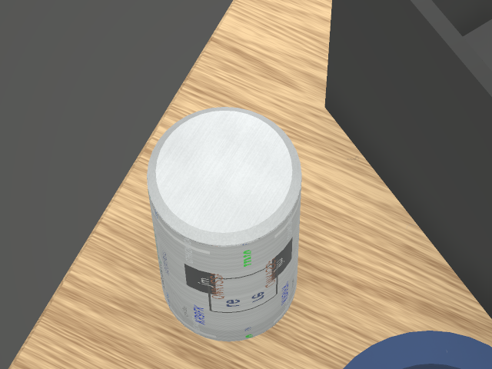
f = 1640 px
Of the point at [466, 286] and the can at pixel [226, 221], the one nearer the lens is the can at pixel [226, 221].
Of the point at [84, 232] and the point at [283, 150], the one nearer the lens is the point at [283, 150].
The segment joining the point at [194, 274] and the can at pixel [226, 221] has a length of 44 mm.
